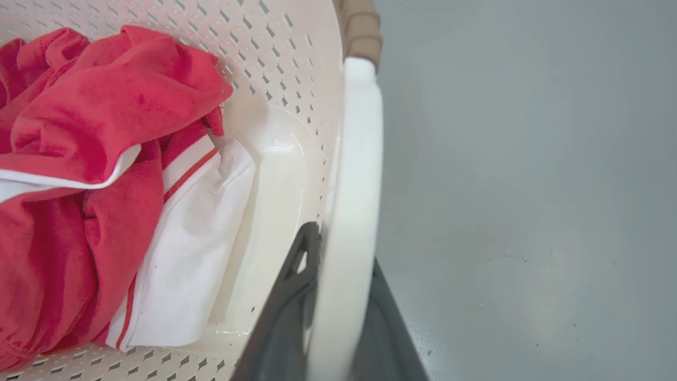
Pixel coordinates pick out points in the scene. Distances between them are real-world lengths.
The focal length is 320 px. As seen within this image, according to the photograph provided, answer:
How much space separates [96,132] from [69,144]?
0.011m

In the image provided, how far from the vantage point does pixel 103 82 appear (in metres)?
0.131

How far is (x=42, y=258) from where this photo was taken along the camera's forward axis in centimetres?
13.3

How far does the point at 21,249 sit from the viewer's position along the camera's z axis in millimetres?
125

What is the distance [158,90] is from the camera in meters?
0.143

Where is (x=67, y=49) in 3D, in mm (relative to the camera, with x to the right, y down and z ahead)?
(-153, -80, 166)

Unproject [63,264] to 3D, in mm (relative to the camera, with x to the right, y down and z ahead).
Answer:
(-126, 34, 140)

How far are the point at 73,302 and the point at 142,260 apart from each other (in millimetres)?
33

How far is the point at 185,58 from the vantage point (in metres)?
0.166

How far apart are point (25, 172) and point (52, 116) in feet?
0.088

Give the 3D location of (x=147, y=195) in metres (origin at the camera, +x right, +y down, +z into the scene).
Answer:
(-0.096, 0.003, 0.156)

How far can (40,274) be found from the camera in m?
0.133

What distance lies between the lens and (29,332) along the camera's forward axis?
13.4cm

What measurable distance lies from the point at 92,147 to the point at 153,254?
0.208 ft

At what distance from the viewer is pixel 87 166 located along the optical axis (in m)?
0.128

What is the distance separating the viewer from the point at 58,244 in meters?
0.138
